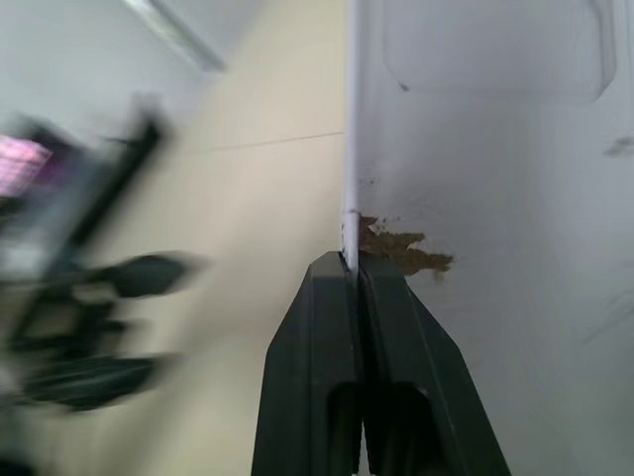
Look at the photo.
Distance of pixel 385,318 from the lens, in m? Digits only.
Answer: 0.067
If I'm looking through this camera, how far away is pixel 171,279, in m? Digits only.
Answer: 0.219
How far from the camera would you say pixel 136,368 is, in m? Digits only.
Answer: 0.188
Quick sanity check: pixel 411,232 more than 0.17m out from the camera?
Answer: No
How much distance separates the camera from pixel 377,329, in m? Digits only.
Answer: 0.068
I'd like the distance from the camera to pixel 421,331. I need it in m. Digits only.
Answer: 0.063
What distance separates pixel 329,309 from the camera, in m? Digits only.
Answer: 0.066
